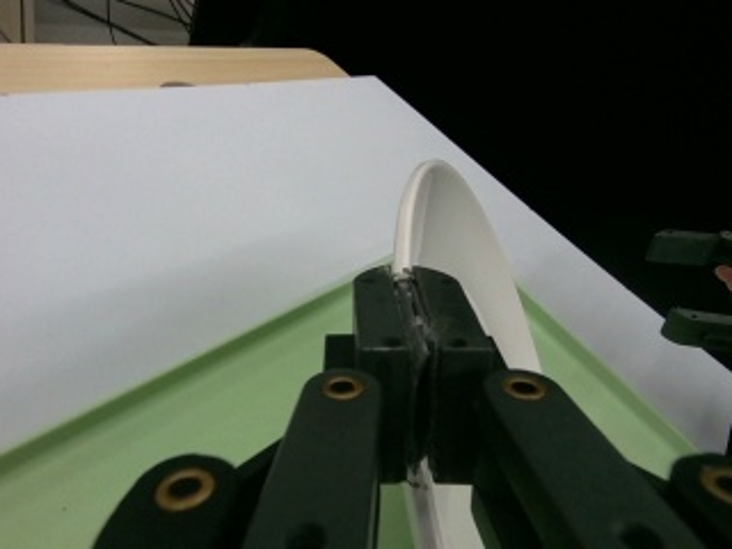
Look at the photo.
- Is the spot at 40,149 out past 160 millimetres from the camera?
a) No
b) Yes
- b)
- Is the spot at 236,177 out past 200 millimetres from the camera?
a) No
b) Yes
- b)
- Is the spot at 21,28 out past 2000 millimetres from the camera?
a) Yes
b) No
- b)
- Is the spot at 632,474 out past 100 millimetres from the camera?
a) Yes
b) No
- b)
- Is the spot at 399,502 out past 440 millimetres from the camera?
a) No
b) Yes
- a)
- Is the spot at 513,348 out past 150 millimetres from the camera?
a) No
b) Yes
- b)
